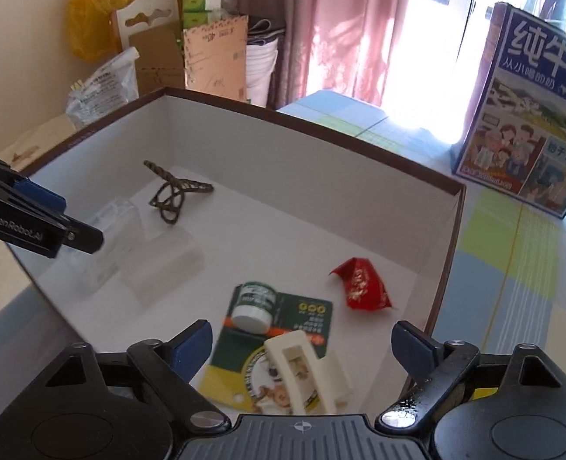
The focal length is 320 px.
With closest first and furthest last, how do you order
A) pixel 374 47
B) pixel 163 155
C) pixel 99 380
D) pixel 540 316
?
pixel 99 380 → pixel 540 316 → pixel 163 155 → pixel 374 47

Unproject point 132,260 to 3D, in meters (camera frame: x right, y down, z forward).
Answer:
(-0.144, 0.028, 0.285)

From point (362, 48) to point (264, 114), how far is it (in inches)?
48.56

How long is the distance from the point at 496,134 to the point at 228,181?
1.223 feet

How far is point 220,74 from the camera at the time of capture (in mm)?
1095

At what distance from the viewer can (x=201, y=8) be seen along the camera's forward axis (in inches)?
40.34

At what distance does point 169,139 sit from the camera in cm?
38.6

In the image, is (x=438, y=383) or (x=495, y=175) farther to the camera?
(x=495, y=175)

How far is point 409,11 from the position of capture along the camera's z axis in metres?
1.051

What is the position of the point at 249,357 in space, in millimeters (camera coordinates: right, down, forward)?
(-27, 101, 244)

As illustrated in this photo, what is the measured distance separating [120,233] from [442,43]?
1.488 m

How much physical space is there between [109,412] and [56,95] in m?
1.632

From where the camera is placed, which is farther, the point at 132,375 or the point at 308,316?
the point at 308,316

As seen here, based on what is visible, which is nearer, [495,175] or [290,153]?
[290,153]

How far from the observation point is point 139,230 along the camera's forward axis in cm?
30.9

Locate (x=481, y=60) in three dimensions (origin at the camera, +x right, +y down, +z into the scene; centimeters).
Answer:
(28.9, -25.8, 37.1)

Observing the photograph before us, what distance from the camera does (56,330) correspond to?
0.243 m

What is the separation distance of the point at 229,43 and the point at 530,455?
128.1 cm

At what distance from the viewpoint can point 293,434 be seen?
5.1cm

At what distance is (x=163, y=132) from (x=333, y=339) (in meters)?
0.307

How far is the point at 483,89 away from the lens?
347 mm

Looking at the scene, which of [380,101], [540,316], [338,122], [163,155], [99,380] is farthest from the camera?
[380,101]

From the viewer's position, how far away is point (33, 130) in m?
1.129
